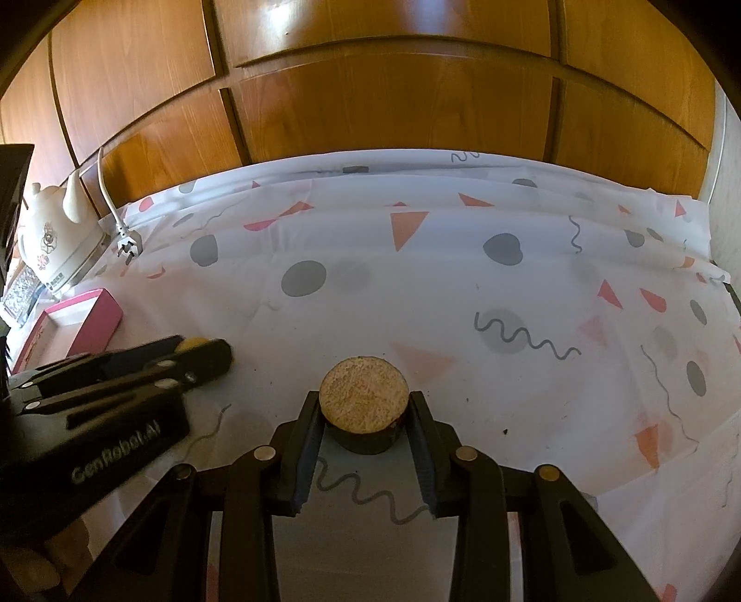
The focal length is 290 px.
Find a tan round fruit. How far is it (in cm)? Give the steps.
Location: (364, 393)
Edges: (319, 395), (408, 395)
Size in pixels = 408 - 319 = 89 px
Actual size: about 3.4 cm
Depth = focal length * actual size / size in pixels = 290 * 3.4 / 89 = 11.1 cm
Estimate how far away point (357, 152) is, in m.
0.277
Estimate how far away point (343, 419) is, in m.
0.098
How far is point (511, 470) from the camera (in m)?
0.069
